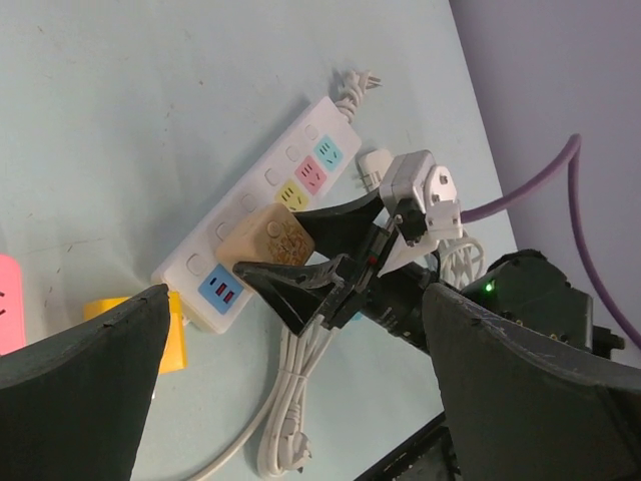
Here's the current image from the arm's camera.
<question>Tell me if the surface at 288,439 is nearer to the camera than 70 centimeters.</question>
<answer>Yes.</answer>
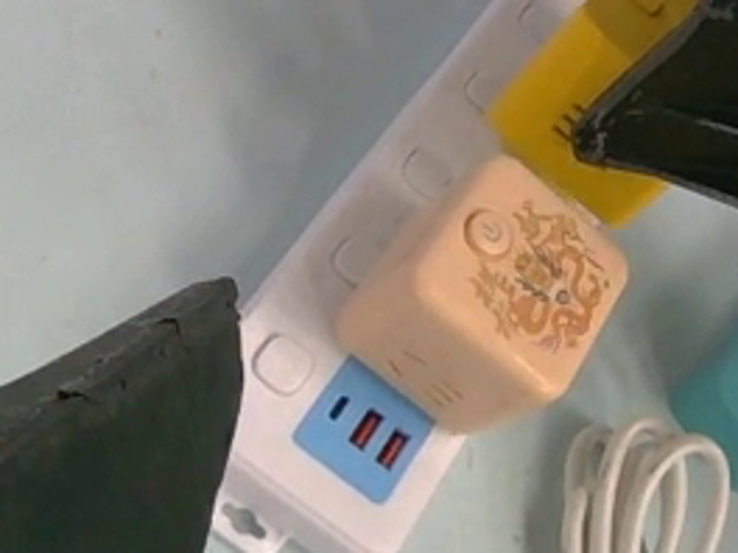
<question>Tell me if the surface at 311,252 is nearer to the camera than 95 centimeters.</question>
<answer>Yes.</answer>
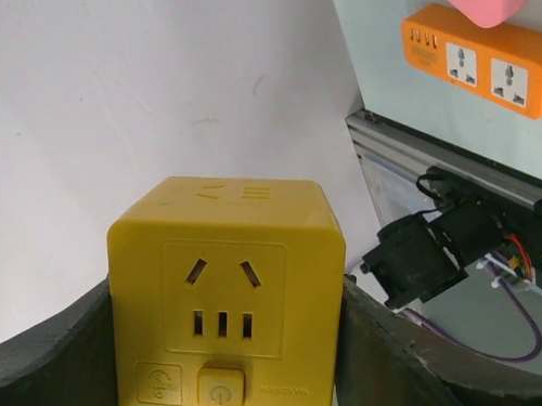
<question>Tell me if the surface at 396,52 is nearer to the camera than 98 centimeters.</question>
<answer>Yes.</answer>
